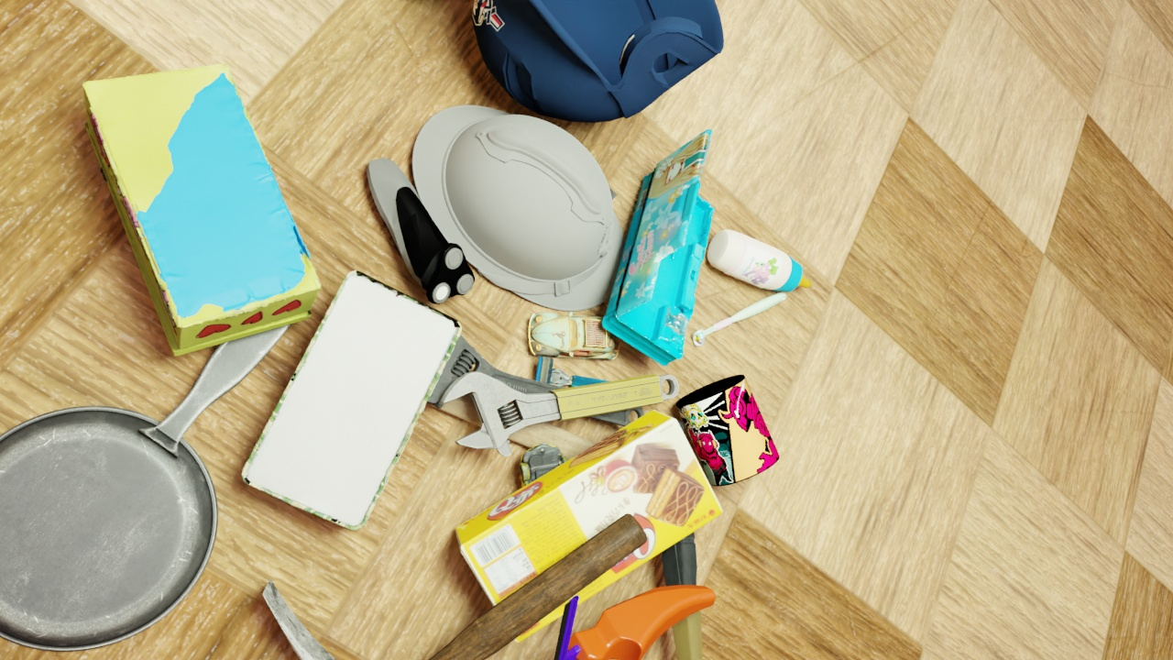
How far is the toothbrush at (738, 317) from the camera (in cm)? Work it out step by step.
Edges: (692, 342), (785, 292)
Physical size across the view ≈ 12.7 cm
Size in the image = sqrt((785 - 692)^2 + (342 - 292)^2) = 106 px
Focal length ≈ 840 px
Depth = focal length * physical size / size in the image = 840 * 12.7 / 106 = 100.6 cm
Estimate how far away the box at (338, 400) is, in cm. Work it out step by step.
Edges: (405, 294), (297, 508)
Physical size across the view ≈ 20.9 cm
Size in the image = sqrt((405 - 297)^2 + (508 - 294)^2) = 240 px
Depth = focal length * physical size / size in the image = 840 * 20.9 / 240 = 73.2 cm
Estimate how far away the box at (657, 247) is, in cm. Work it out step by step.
Edges: (708, 129), (654, 360)
Physical size across the view ≈ 25.4 cm
Size in the image = sqrt((708 - 654)^2 + (360 - 129)^2) = 237 px
Depth = focal length * physical size / size in the image = 840 * 25.4 / 237 = 90.0 cm
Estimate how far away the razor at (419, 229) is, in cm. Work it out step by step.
Edges: (372, 160), (464, 294)
Physical size across the view ≈ 15.9 cm
Size in the image = sqrt((464 - 372)^2 + (294 - 160)^2) = 163 px
Depth = focal length * physical size / size in the image = 840 * 15.9 / 163 = 81.9 cm
